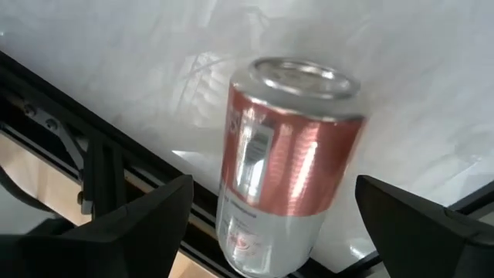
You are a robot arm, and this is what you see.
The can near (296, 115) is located 32mm from the end effector's fingertips.
